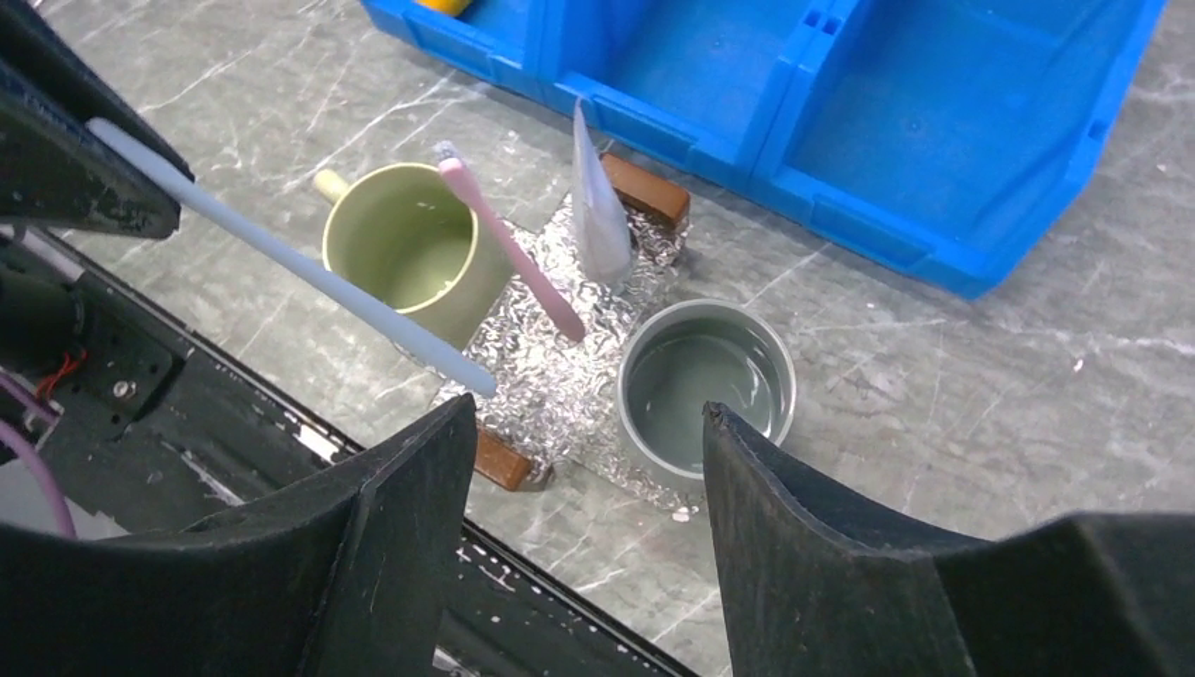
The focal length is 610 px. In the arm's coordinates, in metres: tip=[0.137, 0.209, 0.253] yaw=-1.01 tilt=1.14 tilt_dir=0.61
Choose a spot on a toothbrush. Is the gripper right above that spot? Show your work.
Toothbrush: pixel (458, 177)
Spot straight below the gripper: (640, 459)
Gap right in the picture ≈ -0.059 m
Gap up in the picture ≈ 0.100 m
Picture right, in the arm's axes = (cos(yaw), sin(yaw)) = (cos(-1.01), sin(-1.01)) = (0.532, -0.847)
Picture up, in the arm's axes = (-sin(yaw), cos(yaw)) = (0.847, 0.532)
Move = gap right × picture right + gap up × picture up = -0.059 × (0.532, -0.847) + 0.100 × (0.847, 0.532) = (0.053, 0.103) m
New position = tip + move = (0.137, 0.209) + (0.053, 0.103) = (0.190, 0.312) m
Length of the move = √(0.053² + 0.103²) = 0.116 m
Lined up (within 0.02 m)? 0.116 ≥ 0.02, so no
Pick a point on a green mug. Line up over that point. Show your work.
Green mug: pixel (412, 250)
Spot straight below the gripper: (640, 459)
Gap right in the picture ≈ -0.160 m
Gap up in the picture ≈ 0.146 m
Picture right, in the arm's axes = (cos(yaw), sin(yaw)) = (cos(-1.01), sin(-1.01)) = (0.532, -0.847)
Picture up, in the arm's axes = (-sin(yaw), cos(yaw)) = (0.847, 0.532)
Move = gap right × picture right + gap up × picture up = -0.160 × (0.532, -0.847) + 0.146 × (0.847, 0.532) = (0.039, 0.213) m
New position = tip + move = (0.137, 0.209) + (0.039, 0.213) = (0.176, 0.422) m
Length of the move = √(0.039² + 0.213²) = 0.217 m
Lined up already (within 0.02 m)? 0.217 ≥ 0.02, so no
